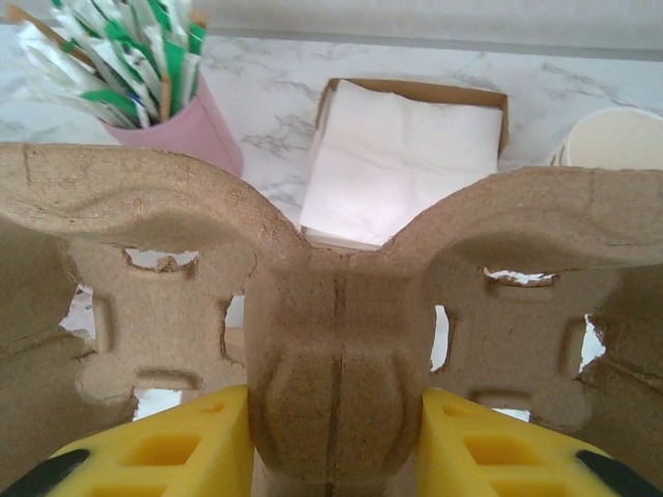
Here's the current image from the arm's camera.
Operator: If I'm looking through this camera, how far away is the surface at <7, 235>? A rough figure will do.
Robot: 9 centimetres
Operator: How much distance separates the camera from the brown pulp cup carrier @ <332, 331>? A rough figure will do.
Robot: 8 centimetres
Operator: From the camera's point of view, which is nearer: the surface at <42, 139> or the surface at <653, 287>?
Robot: the surface at <653, 287>
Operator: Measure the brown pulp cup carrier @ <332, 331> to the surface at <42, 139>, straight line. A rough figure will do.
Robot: 63 centimetres
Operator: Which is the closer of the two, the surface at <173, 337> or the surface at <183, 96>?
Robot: the surface at <173, 337>
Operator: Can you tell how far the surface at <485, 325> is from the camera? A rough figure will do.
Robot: 10 centimetres
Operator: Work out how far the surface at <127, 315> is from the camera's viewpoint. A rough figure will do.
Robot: 10 centimetres
